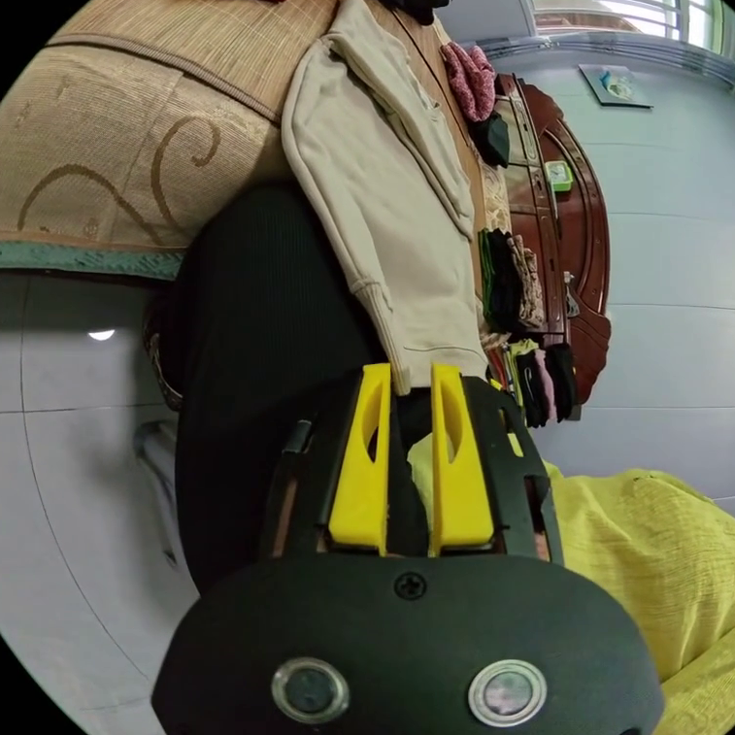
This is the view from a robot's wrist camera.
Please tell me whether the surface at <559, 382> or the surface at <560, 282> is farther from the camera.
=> the surface at <560, 282>
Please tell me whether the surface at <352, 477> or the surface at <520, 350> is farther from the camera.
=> the surface at <520, 350>
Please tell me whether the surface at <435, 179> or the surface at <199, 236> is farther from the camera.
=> the surface at <435, 179>
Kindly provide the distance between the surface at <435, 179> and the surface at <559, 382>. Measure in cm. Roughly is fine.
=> ~89 cm
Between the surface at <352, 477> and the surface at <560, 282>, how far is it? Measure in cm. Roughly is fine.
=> ~144 cm
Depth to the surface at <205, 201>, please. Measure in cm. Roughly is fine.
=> ~19 cm
